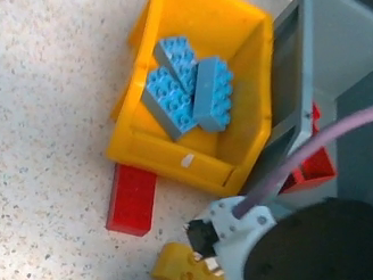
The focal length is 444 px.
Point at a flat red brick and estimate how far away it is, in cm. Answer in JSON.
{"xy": [131, 201], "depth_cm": 35.3}
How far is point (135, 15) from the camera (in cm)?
45.1
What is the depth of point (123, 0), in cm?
45.0
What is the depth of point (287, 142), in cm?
35.0
